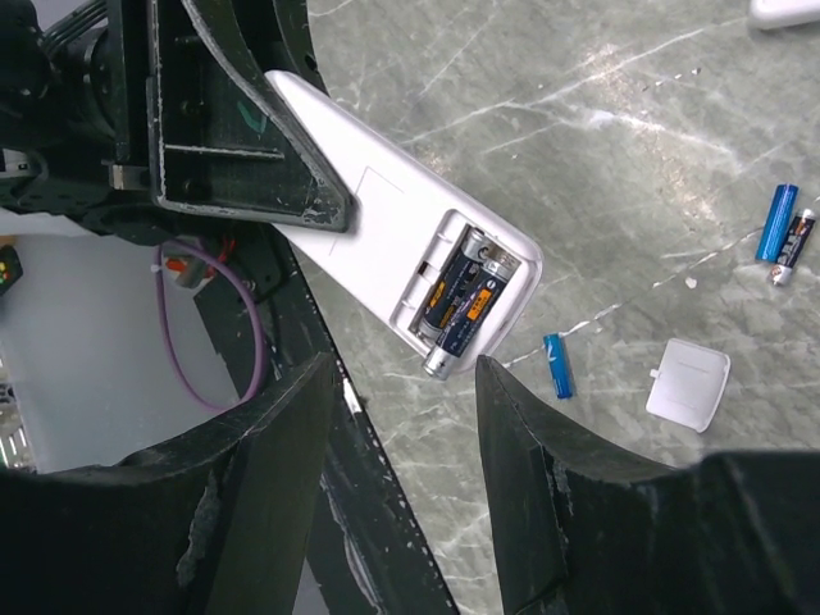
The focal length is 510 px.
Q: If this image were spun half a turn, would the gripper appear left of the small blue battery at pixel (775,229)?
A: no
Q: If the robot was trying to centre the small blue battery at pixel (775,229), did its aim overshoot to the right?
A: no
